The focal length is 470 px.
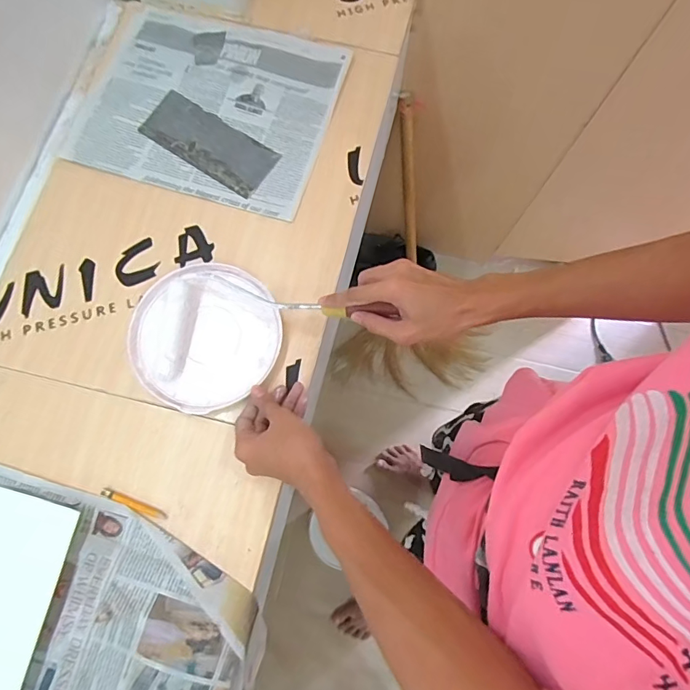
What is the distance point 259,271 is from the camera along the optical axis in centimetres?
58.2

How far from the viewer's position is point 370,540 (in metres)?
0.39

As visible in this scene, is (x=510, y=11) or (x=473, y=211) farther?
(x=473, y=211)

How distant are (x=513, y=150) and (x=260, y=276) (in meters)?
0.76

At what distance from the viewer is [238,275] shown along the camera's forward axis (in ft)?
1.85

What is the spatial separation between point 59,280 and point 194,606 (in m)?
0.41

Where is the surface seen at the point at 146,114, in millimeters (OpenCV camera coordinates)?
(-265, -308, 634)

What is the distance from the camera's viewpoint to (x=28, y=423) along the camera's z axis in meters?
0.54

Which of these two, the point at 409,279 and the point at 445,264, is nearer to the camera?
the point at 409,279

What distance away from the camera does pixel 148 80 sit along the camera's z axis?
2.116ft

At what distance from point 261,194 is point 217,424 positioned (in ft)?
0.97

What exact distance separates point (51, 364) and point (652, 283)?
2.060 feet

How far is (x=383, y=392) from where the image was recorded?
1392 mm

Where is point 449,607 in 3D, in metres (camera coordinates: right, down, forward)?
(0.078, 0.195, 0.351)

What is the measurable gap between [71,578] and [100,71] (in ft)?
2.10

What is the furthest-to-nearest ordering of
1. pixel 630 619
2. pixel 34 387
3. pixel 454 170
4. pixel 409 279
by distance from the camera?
pixel 454 170 → pixel 34 387 → pixel 409 279 → pixel 630 619

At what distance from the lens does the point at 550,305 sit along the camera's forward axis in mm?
429

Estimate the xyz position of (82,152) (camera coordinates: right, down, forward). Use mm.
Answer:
(-341, -250, 617)

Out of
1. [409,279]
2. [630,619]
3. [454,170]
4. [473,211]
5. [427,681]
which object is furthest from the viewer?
[473,211]

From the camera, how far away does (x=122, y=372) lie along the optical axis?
21.87 inches

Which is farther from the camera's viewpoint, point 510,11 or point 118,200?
point 510,11

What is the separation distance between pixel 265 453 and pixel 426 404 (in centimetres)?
98.4

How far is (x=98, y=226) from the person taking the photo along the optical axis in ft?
1.96
